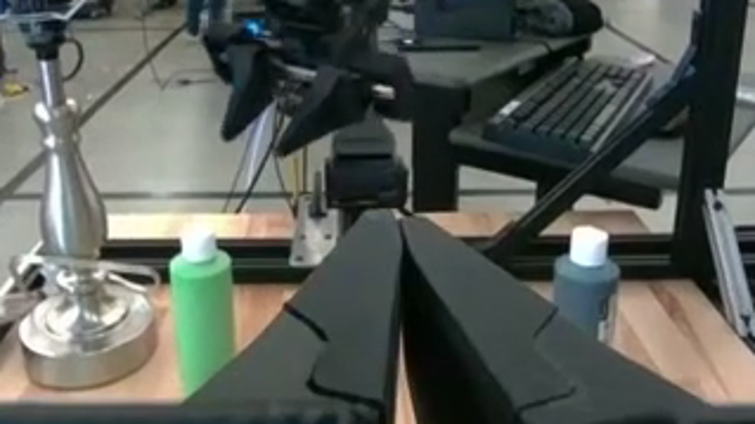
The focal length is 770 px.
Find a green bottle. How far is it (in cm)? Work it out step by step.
Pixel: (204, 266)
Endpoints: (174, 312), (233, 309)
Apparent size = √((233 − 174)² + (312 − 309)²) = 59 px
True size ≈ 4.3 cm
Depth = focal length × true size ÷ apparent size = 770 × 4.3 ÷ 59 = 56.1 cm
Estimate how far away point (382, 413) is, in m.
0.060
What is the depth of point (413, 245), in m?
0.095
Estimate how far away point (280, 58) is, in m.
0.598
